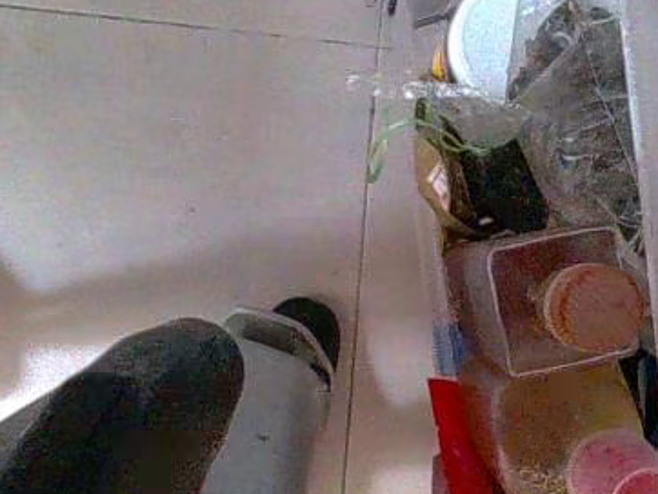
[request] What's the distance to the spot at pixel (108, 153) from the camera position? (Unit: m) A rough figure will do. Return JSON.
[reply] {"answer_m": 0.62}
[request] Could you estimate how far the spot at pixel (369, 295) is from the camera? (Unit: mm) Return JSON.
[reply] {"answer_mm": 626}
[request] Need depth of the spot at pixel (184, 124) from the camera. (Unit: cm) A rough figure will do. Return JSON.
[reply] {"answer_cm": 62}
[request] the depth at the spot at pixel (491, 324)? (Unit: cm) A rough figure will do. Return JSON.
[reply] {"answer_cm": 35}
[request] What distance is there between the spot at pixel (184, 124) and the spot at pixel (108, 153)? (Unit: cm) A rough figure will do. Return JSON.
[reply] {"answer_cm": 7}
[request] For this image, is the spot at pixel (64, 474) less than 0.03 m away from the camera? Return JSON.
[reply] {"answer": false}
